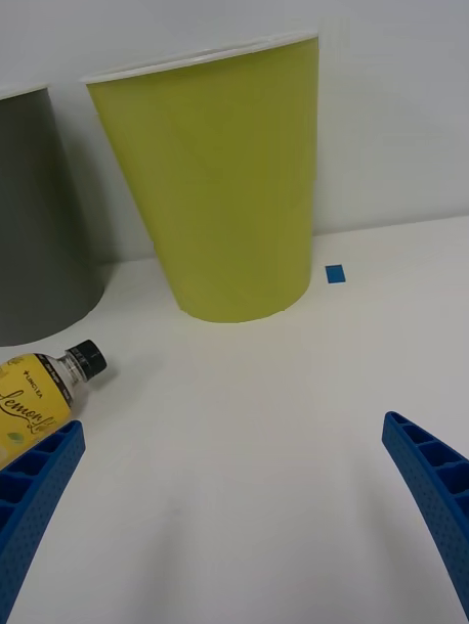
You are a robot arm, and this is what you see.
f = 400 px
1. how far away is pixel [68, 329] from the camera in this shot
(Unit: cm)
44.7
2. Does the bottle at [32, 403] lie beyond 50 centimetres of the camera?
no
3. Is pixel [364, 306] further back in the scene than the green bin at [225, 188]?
yes
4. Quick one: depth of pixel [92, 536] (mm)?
250
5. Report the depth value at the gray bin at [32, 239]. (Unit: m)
0.389
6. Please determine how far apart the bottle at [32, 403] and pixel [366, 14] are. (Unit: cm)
46.6
